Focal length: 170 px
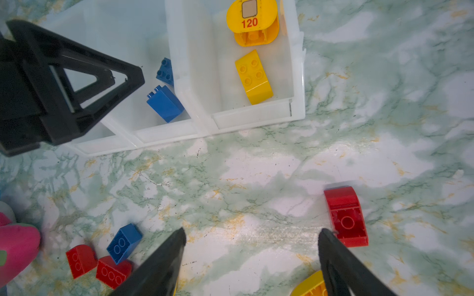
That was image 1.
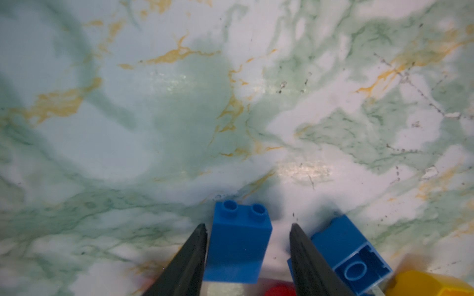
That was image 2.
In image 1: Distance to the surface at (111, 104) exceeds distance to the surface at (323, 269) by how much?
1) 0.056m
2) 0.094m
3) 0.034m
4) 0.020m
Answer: 1)
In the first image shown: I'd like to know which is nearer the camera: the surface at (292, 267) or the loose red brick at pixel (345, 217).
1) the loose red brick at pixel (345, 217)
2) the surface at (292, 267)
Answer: 1)
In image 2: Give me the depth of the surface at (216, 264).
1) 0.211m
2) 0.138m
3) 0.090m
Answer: 3)
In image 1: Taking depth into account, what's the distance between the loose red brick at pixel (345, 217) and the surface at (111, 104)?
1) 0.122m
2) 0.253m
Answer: 2)
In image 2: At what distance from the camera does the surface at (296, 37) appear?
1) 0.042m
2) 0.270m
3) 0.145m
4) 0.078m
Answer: 4)
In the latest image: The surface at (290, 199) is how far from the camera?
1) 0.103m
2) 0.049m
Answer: 1)
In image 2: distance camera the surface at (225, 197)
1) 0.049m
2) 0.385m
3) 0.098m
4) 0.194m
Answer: 3)
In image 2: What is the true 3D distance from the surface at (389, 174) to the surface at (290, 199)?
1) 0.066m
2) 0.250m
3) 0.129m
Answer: 1)
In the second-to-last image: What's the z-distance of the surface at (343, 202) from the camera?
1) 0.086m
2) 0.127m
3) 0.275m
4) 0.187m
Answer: 4)
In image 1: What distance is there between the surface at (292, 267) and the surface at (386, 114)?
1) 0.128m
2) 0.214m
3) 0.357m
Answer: 2)
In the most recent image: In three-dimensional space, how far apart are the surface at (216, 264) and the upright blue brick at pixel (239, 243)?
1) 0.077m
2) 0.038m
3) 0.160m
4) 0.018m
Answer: 4)
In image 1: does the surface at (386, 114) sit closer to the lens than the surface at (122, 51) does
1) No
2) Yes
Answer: 2)
